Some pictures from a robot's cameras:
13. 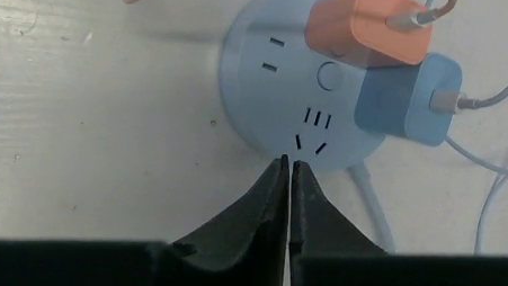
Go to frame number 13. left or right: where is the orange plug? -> right
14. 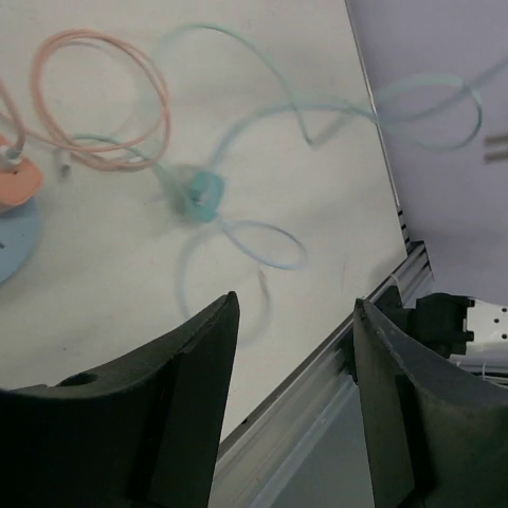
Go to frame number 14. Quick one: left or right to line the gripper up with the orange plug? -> left
